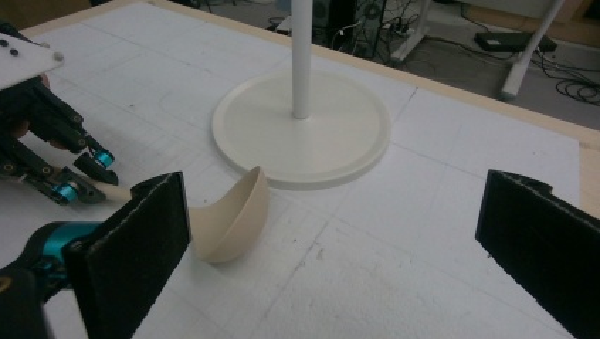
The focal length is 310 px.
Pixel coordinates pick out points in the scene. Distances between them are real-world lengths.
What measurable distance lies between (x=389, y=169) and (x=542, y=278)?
0.847 feet

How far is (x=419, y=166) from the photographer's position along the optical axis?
0.328m

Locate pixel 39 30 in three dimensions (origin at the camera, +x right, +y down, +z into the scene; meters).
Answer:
(-0.467, -0.249, 0.547)

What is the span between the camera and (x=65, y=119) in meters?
0.267

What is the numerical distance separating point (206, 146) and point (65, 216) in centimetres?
14.4

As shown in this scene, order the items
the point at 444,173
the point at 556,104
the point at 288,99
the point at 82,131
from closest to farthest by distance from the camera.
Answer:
the point at 82,131, the point at 444,173, the point at 288,99, the point at 556,104

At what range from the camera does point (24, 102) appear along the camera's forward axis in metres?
0.244

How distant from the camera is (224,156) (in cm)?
32.0

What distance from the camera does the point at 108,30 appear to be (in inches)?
21.38

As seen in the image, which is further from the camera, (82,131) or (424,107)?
(424,107)

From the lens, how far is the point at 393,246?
26.4 centimetres

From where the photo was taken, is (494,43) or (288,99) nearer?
(288,99)

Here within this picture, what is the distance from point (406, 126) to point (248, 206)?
24.0cm

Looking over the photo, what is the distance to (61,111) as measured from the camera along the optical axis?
0.262 metres

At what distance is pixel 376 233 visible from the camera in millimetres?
272

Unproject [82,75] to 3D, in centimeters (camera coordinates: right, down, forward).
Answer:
(-31.2, -13.5, 43.8)

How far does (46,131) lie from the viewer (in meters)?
0.260

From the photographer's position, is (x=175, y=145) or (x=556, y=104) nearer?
(x=175, y=145)

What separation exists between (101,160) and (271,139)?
16.2 centimetres

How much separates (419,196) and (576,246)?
0.809ft

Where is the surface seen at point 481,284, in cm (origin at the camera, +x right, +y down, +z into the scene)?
(14.3, 9.1, 24.2)

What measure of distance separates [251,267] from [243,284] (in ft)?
0.049

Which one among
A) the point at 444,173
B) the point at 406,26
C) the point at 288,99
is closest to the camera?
the point at 444,173
